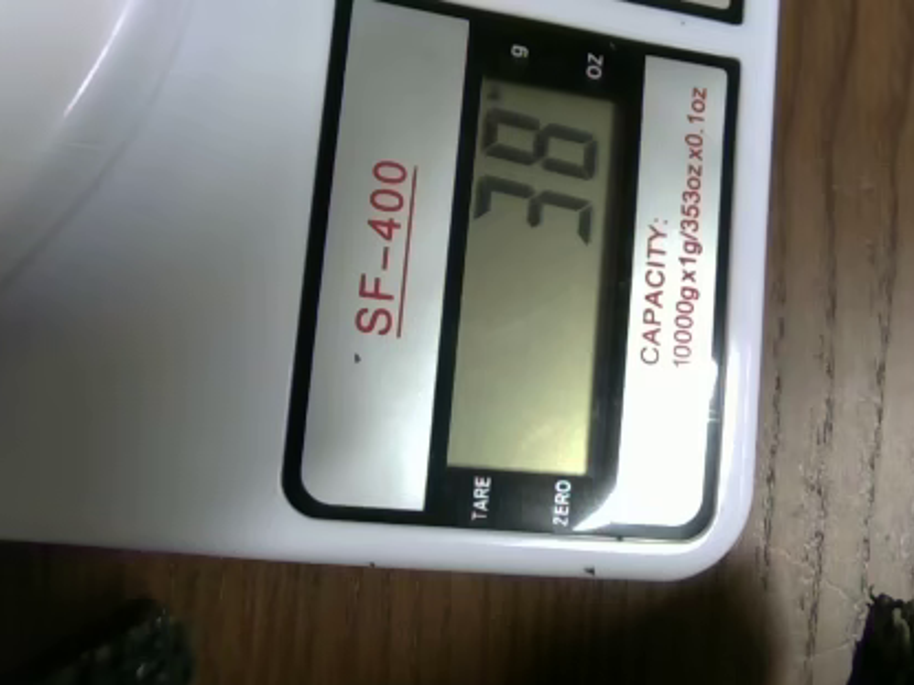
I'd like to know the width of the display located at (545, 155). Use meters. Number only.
0.019
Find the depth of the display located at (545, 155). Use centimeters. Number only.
9.7
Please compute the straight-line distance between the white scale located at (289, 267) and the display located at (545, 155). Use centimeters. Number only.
3.7
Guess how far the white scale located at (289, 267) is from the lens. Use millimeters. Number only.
89
